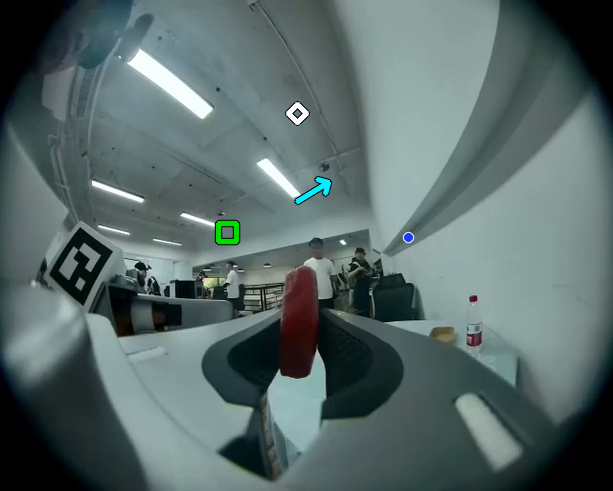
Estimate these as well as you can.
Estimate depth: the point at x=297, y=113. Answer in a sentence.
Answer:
The camera is 5.2 ft from the point at x=297, y=113.
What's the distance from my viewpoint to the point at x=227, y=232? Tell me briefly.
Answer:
About 17.5 ft.
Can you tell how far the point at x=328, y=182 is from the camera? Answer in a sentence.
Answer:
The depth is 10.4 ft.
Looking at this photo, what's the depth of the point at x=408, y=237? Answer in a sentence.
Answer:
I'd say 5.1 ft.
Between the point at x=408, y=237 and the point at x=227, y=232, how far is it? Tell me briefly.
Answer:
Somewhere around 19.1 ft.
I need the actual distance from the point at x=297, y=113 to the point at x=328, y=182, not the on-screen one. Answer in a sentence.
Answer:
It comes to 5.6 ft.
